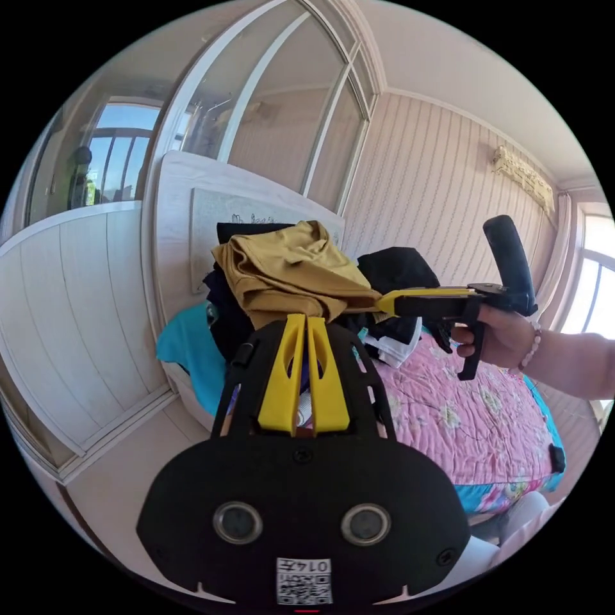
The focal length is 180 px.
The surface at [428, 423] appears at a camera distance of 0.52 m.
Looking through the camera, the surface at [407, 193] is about 1.97 m away.
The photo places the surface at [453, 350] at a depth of 1.04 m.
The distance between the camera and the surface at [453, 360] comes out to 0.94 m.
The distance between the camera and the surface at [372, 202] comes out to 2.24 m.
